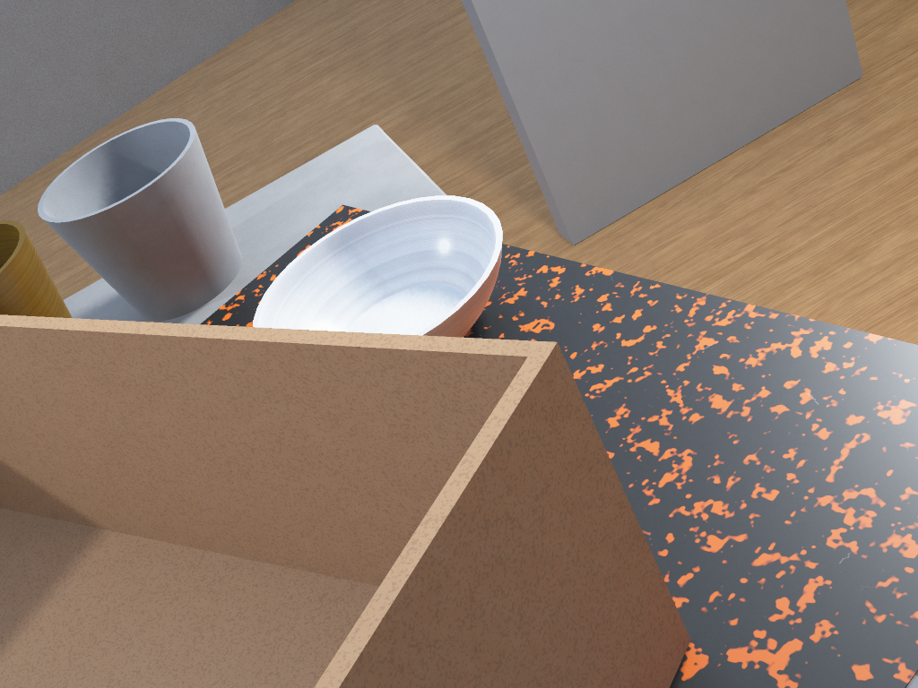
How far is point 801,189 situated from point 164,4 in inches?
90.26

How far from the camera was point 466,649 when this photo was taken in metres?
0.284

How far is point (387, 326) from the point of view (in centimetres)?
56.6

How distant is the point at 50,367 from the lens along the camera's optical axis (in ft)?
1.465

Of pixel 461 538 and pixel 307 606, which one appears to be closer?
pixel 461 538

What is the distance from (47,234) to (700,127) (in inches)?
71.87

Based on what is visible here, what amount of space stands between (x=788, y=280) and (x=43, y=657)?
162.2 centimetres

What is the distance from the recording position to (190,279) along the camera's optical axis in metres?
0.647

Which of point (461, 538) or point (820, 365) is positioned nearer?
point (461, 538)

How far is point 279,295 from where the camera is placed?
0.571m

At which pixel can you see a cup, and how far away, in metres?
[154, 227], 0.621 metres

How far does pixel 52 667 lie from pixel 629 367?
248mm

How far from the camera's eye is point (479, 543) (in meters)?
0.286

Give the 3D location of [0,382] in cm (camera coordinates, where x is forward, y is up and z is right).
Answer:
(47.8, -1.5, -17.4)

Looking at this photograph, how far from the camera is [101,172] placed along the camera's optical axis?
0.680m

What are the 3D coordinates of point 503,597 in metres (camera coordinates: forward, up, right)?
(0.295, -0.060, 0.010)

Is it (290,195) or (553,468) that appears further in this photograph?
(290,195)

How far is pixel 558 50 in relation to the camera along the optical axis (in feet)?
6.777
